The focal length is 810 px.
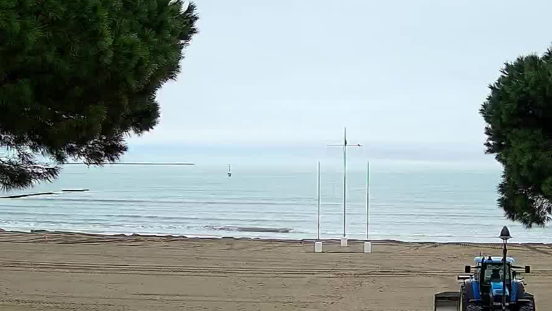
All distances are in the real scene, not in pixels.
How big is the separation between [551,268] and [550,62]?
951 inches

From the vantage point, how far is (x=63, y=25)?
6.83 m

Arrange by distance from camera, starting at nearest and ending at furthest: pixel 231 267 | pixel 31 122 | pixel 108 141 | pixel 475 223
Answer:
pixel 31 122 → pixel 108 141 → pixel 231 267 → pixel 475 223

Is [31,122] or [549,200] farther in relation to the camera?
[549,200]

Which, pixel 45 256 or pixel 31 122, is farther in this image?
pixel 45 256

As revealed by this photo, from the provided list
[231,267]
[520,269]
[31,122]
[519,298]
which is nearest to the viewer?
[31,122]

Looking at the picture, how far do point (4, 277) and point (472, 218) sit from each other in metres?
47.8

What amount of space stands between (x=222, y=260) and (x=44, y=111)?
95.2 ft

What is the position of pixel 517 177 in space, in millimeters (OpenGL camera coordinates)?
(3229, -289, -10615)

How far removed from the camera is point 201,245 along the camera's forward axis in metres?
42.5

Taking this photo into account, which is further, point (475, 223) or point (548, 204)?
point (475, 223)

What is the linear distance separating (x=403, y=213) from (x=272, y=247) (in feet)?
116

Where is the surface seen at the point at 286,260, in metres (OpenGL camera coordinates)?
(0.46, -4.64, -35.66)

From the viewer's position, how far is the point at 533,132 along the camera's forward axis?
10.8 m

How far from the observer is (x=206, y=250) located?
39.6m

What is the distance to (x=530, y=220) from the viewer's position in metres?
10.9

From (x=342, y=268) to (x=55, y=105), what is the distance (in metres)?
26.8

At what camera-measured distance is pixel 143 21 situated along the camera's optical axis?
7.97m

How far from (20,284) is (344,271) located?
12088 millimetres

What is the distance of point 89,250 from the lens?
39.5m

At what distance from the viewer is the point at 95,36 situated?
22.8 ft

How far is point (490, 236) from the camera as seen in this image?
5414 centimetres

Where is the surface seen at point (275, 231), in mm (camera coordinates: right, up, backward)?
(2, -5319, -56657)
